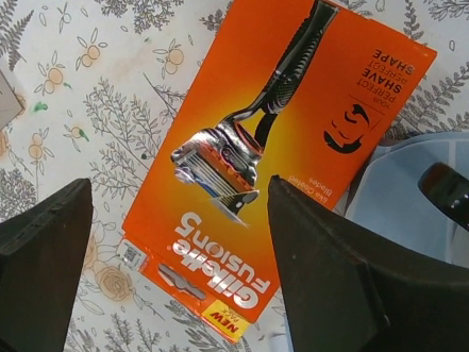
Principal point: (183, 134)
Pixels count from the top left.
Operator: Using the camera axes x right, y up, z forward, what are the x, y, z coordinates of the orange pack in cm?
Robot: [6.2, 2.7, 21.3]
